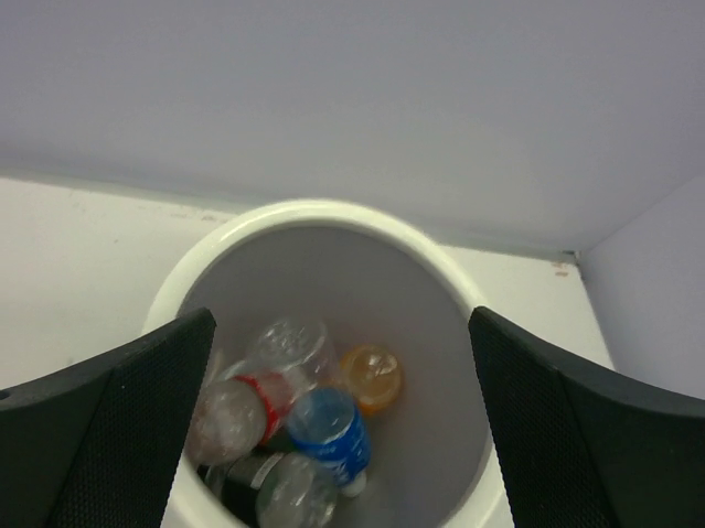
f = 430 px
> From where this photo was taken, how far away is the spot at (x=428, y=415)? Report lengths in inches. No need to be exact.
Around 13 in.
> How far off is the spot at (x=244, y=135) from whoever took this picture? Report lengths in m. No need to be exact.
0.56 m from the camera.
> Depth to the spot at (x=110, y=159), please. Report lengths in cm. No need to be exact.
That's 57 cm.
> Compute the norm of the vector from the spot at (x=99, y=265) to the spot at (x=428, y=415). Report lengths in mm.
Around 438 mm.
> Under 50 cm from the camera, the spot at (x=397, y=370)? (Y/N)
Y
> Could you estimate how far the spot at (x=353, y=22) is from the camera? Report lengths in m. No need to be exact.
I'd estimate 0.44 m.
